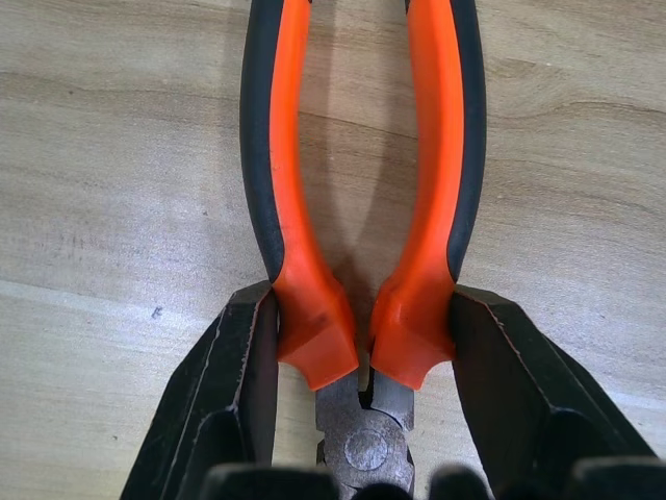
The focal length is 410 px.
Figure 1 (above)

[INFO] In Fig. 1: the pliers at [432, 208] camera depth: 0.087 metres
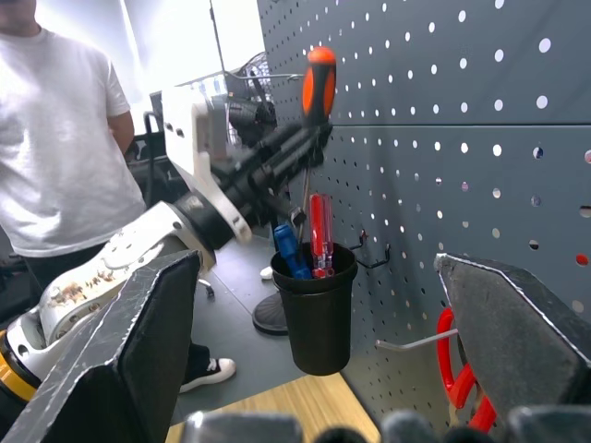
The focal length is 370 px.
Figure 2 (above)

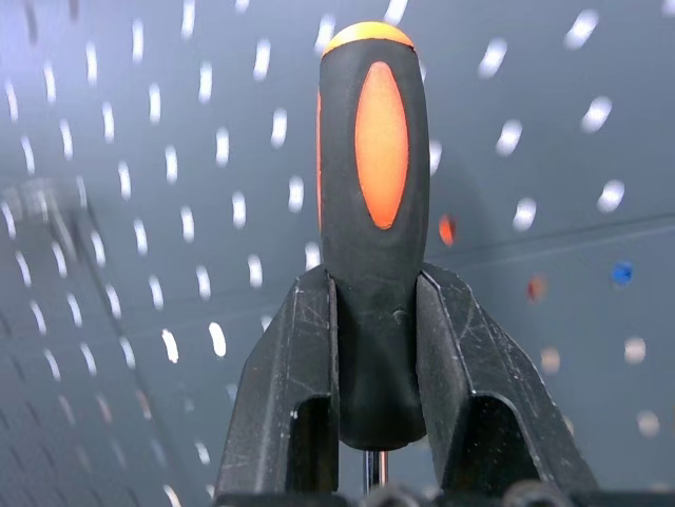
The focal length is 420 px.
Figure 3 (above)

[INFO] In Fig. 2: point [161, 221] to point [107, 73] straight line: 0.942 metres
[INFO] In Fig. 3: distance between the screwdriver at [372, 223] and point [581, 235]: 0.091 metres
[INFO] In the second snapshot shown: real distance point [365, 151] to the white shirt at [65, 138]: 0.916 metres
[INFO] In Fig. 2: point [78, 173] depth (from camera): 0.965 metres
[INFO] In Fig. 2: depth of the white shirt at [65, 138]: 0.949 metres
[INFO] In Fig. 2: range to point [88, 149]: 0.973 metres
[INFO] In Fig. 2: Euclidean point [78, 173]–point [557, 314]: 1.102 metres
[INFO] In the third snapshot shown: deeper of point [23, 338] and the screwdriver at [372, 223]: point [23, 338]
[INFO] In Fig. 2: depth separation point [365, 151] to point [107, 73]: 0.642 metres
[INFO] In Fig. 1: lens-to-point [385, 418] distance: 0.096 metres
